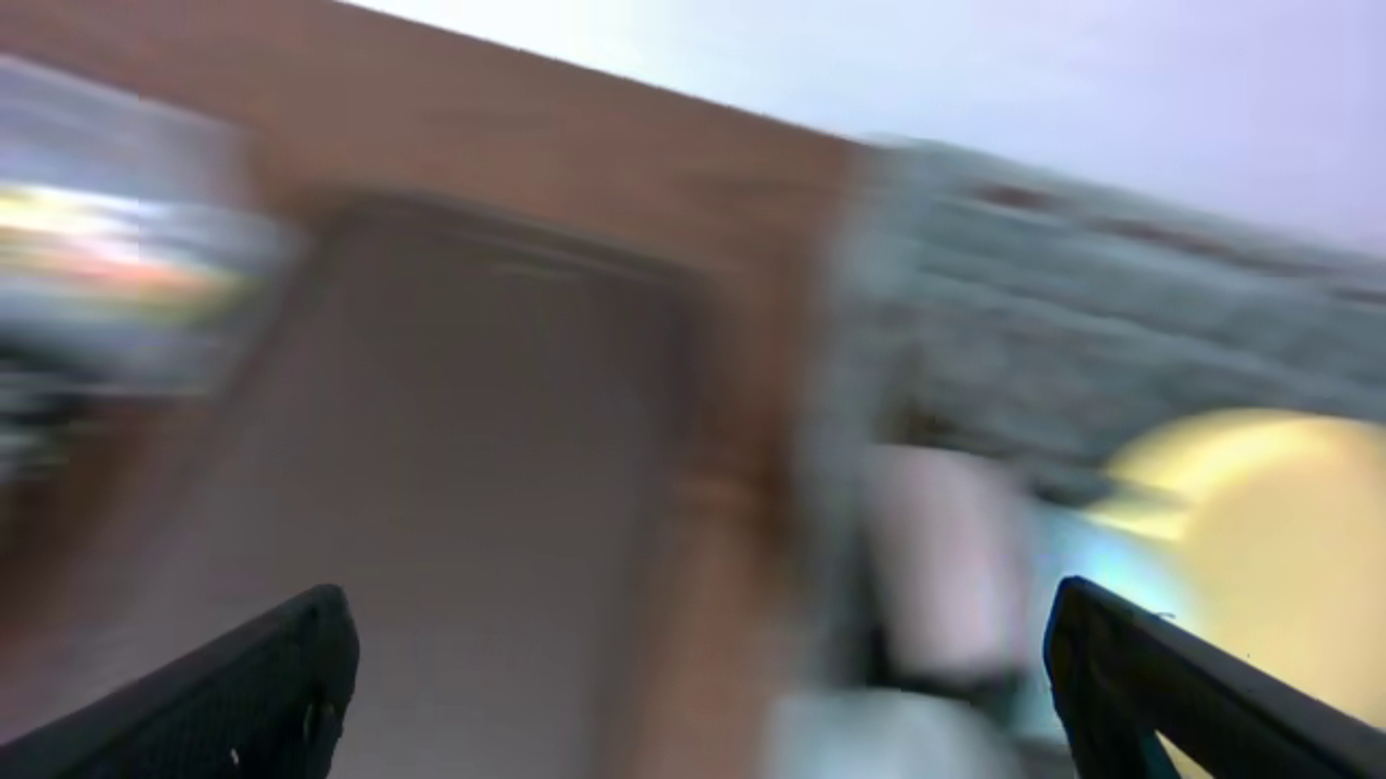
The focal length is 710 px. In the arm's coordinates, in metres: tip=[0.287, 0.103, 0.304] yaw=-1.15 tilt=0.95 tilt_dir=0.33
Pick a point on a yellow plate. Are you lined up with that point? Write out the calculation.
Yellow plate: pixel (1278, 520)
Where the gripper would land if lowered vertically: (612, 749)
Gap right in the image ≈ 0.354 m
Gap up in the image ≈ 0.110 m
Image right, in the arm's axes = (cos(yaw), sin(yaw)) = (cos(-1.15), sin(-1.15)) = (0.408, -0.913)
Image up, in the arm's axes = (-sin(yaw), cos(yaw)) = (0.913, 0.408)
Move = gap right × image right + gap up × image up = 0.354 × (0.408, -0.913) + 0.110 × (0.913, 0.408) = (0.245, -0.278) m
Goal = tip + move = (0.287, 0.103) + (0.245, -0.278) = (0.532, -0.175) m
Length of the move = √(0.245² + (-0.278)²) = 0.371 m
Lined up (within 0.02 m)? 0.371 ≥ 0.02, so no
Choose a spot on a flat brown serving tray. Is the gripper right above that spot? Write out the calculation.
Flat brown serving tray: pixel (434, 433)
Where the gripper would land if lowered vertically: (612, 749)
Gap right in the image ≈ -0.118 m
Gap up in the image ≈ 0.171 m
Image right, in the arm's axes = (cos(yaw), sin(yaw)) = (cos(-1.15), sin(-1.15)) = (0.408, -0.913)
Image up, in the arm's axes = (-sin(yaw), cos(yaw)) = (0.913, 0.408)
Move = gap right × image right + gap up × image up = -0.118 × (0.408, -0.913) + 0.171 × (0.913, 0.408) = (0.108, 0.178) m
Goal = tip + move = (0.287, 0.103) + (0.108, 0.178) = (0.395, 0.281) m
Length of the move = √(0.108² + 0.178²) = 0.208 m
Lined up (within 0.02 m)? 0.208 ≥ 0.02, so no
